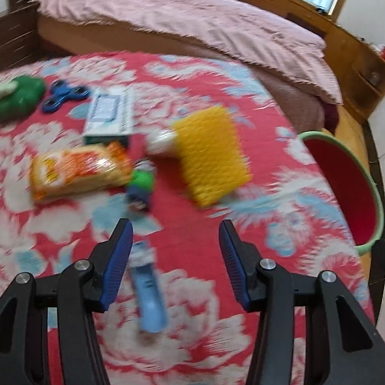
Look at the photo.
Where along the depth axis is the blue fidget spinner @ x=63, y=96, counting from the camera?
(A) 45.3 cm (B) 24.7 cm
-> (B)
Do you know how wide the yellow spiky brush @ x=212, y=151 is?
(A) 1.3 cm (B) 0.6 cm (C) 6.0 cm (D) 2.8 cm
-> (C)
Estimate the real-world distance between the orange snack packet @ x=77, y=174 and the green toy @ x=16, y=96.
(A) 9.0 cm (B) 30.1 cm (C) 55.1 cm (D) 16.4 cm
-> (D)
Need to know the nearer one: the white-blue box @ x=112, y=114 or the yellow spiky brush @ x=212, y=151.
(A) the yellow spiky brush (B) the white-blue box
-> (A)
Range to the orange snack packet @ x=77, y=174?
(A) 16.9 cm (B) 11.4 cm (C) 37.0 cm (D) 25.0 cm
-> (A)
